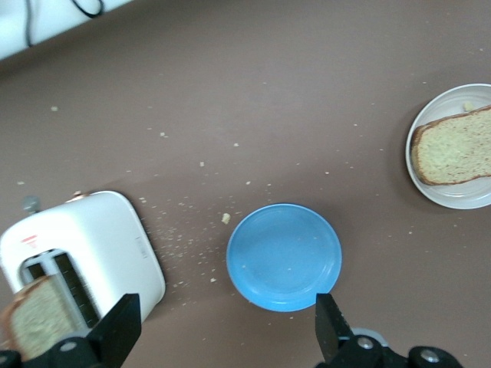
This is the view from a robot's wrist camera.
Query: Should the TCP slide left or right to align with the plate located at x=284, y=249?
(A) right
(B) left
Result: A
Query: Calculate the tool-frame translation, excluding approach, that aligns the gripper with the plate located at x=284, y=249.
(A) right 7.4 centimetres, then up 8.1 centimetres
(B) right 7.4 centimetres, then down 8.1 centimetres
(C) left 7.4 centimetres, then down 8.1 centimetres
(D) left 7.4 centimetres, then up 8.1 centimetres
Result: B
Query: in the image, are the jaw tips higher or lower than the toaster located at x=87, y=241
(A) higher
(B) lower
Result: B
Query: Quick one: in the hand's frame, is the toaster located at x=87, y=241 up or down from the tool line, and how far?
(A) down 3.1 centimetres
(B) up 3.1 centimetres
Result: A
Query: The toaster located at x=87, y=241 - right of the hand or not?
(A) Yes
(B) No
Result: B
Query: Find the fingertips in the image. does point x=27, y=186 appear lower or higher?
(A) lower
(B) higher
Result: B
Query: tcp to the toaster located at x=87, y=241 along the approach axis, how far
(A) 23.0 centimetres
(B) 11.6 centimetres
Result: A
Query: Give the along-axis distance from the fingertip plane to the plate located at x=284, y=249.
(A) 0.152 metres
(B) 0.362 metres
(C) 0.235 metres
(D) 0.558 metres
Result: B
